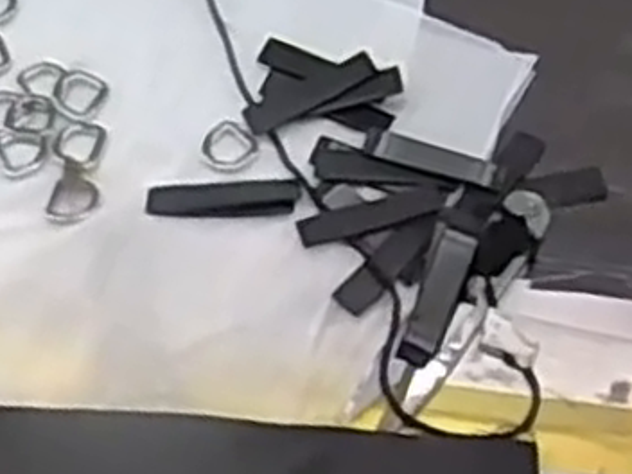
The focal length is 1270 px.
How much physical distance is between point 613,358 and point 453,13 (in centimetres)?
14.9

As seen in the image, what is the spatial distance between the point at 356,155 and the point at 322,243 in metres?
0.038

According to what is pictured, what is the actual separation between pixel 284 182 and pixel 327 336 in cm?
6.4

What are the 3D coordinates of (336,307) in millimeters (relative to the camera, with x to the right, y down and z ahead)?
(7, 24, 420)

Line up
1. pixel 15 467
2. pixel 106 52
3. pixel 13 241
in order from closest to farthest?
pixel 15 467
pixel 13 241
pixel 106 52

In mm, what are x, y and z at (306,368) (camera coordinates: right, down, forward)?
(-3, 43, 408)

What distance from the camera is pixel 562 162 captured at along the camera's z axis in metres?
0.451

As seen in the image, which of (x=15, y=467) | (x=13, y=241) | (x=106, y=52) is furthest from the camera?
(x=106, y=52)

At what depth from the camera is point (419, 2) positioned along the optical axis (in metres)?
0.481

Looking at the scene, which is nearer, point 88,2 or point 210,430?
point 210,430

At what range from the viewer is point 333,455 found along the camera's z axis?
396mm

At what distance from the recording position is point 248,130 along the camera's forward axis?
46.0cm

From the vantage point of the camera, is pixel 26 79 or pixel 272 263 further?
pixel 26 79

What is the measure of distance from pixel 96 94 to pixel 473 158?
0.141 metres

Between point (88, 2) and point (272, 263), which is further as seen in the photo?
point (88, 2)

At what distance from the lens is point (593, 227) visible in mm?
440

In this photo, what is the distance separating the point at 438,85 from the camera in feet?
1.527

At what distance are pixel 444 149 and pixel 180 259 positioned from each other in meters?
0.101

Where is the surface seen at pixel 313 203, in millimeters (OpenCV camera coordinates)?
(-1, -12, 442)

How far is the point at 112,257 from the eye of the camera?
0.425 m

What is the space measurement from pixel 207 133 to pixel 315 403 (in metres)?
0.114

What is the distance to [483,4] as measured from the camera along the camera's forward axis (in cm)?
48.4

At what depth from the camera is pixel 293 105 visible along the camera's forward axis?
46.3 centimetres
